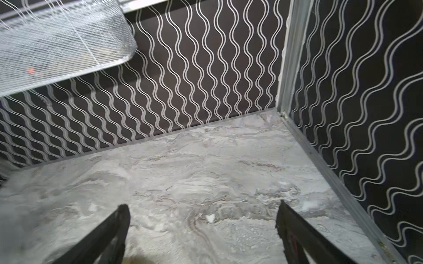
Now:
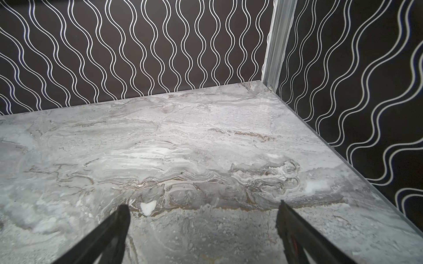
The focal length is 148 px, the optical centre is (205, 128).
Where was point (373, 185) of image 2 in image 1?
[356, 199]
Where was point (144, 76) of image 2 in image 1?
[184, 115]
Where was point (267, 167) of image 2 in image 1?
[279, 191]
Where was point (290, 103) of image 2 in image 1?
[300, 128]
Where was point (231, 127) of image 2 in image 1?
[254, 160]
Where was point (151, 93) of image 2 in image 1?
[189, 125]
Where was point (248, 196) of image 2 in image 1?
[267, 211]
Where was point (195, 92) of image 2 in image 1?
[224, 125]
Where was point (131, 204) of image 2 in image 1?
[200, 216]
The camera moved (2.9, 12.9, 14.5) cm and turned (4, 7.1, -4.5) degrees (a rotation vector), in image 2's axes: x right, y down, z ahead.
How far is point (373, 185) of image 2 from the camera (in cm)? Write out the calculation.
Same point in image 1: (356, 199)
Lens distortion: small
Without the rotation = (356, 199) rotated by (-4, -7.1, 4.5) degrees = (321, 214)
Disparity in x = 321 - 373 = -52 px
Pixels from centre = 321 - 205 = 116 px
Depth = (focal length · move right - pixels from centre · move ahead) / disparity = (148 · 2.9 - 116 · 14.5) / (-52) = (429.2 - 1682) / (-52) = -1252.8 / (-52) = 24.1 cm
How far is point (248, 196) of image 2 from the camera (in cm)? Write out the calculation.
Same point in image 1: (267, 211)
Lens distortion: small, but non-square pixels can throw off triangulation
Estimated depth ≈ 20.0 cm
